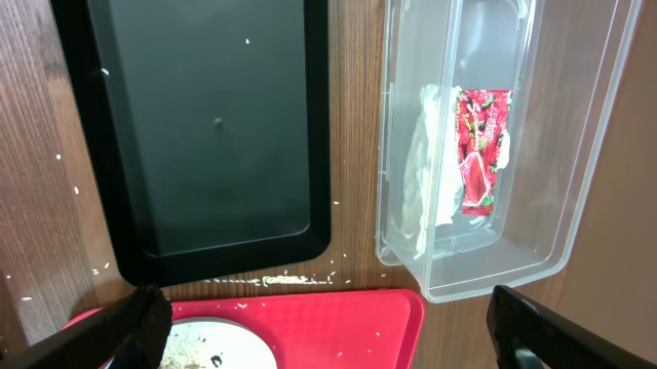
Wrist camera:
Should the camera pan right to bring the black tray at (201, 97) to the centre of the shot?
No
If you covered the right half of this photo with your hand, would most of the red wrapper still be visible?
No
